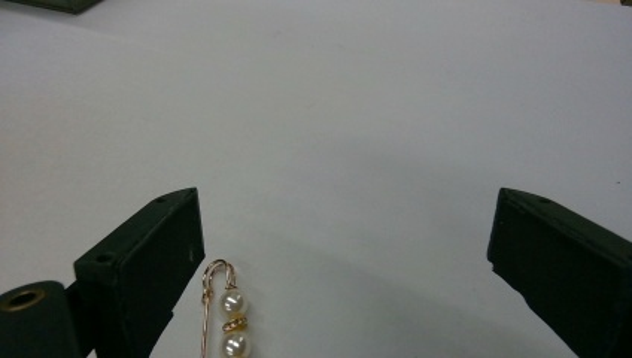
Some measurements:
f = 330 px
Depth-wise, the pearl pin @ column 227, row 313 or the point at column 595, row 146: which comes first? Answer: It looks like the pearl pin @ column 227, row 313 is nearer.
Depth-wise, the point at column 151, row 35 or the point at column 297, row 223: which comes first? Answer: It looks like the point at column 297, row 223 is nearer.
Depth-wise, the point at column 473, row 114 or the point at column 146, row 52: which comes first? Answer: It looks like the point at column 473, row 114 is nearer.
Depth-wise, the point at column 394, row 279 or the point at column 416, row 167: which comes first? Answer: It looks like the point at column 394, row 279 is nearer.
